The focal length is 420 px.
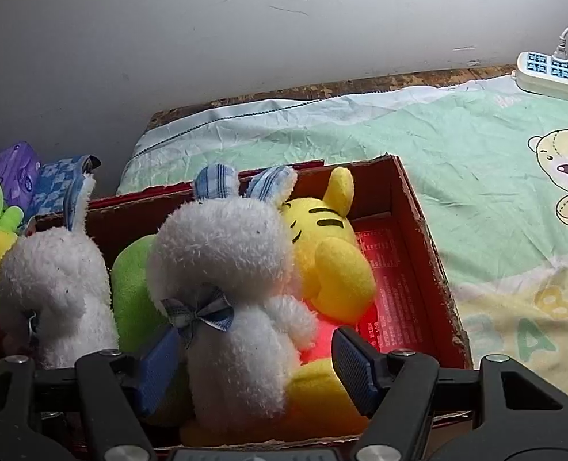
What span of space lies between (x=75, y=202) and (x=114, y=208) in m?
0.056

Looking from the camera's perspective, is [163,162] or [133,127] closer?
[163,162]

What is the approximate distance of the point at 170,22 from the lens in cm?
60.1

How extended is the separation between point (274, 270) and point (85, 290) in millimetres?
105

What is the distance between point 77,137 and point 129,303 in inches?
24.17

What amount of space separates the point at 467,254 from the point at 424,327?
0.553 ft

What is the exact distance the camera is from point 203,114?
627 millimetres

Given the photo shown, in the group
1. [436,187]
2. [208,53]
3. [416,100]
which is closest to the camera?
[436,187]

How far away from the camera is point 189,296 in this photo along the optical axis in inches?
8.21

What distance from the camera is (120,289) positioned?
254 mm

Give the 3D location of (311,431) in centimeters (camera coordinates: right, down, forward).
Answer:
(1.4, 9.2, 18.1)

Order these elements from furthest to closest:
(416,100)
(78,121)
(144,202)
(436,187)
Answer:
1. (78,121)
2. (416,100)
3. (436,187)
4. (144,202)

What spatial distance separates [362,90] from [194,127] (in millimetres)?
269

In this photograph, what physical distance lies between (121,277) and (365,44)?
56.1 cm

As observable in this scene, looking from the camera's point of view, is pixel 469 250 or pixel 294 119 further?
pixel 294 119

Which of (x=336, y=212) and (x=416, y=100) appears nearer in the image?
(x=336, y=212)

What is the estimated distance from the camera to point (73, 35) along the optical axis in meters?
0.597

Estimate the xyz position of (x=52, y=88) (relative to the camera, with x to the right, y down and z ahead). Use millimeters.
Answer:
(-411, -256, 659)

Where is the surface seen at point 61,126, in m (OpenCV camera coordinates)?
(-0.416, -0.198, 0.717)

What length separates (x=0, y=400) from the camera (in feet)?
0.235

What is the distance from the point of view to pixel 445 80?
0.635 metres

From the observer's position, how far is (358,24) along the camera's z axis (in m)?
0.619

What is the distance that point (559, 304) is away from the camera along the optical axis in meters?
0.329
